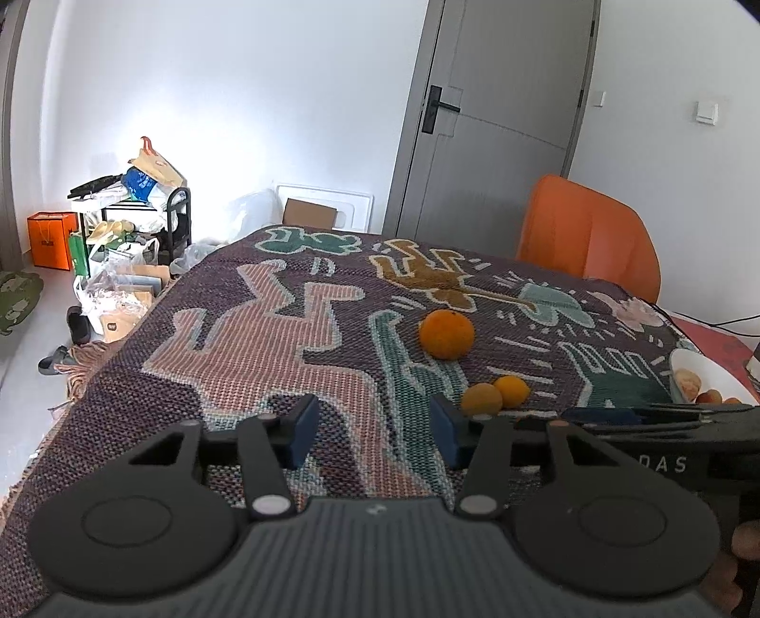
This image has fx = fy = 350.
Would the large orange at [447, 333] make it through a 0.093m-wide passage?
Yes
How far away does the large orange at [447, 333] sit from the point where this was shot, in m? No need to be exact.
0.26m
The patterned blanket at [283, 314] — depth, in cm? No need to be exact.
29cm
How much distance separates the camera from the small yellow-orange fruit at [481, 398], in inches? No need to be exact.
8in
